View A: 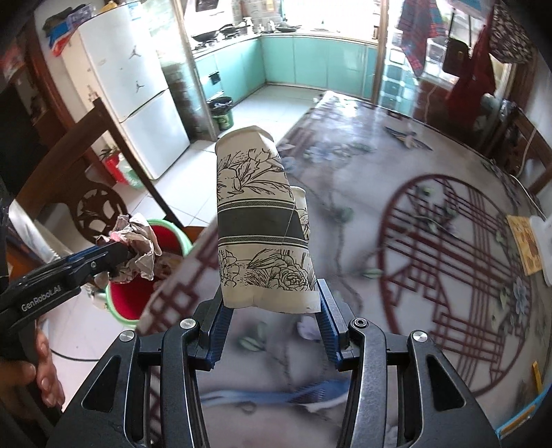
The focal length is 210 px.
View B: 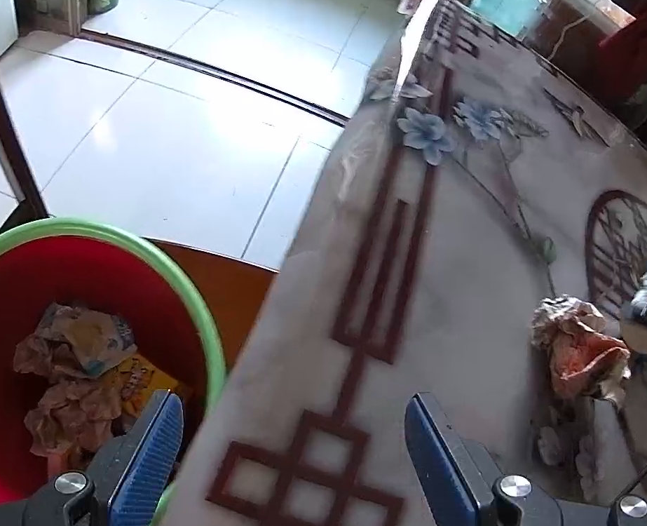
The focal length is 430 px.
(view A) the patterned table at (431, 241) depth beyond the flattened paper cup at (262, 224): 176 mm
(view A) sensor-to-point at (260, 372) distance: 203 mm
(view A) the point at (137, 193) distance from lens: 1525 mm
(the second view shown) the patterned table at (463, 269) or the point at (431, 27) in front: the patterned table at (463, 269)
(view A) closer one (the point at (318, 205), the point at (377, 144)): the point at (318, 205)
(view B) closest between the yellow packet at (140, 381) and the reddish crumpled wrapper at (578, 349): the reddish crumpled wrapper
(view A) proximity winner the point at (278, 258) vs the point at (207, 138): the point at (278, 258)
